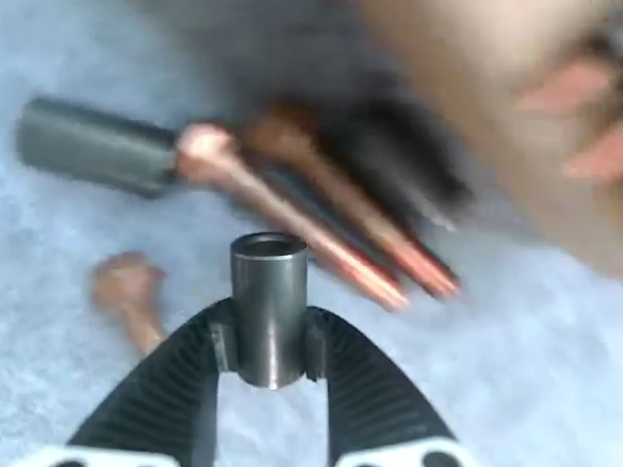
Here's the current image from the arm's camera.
The point at 315,40 is at a depth of 12.1 centimeters.
The point at 139,386 is at a depth of 9.1 centimeters.
The point at 18,106 is at a depth of 12.8 centimeters.
The point at 425,344 is at a depth of 14.7 centimeters.
The point at 107,22 is at a depth of 12.1 centimeters.
The point at 107,177 is at a depth of 11.9 centimeters.
The z-distance from the camera to the point at 69,155 is 11.9 centimeters.
The direct distance between the point at 315,40 and the point at 425,344 works out to 9.8 centimeters.
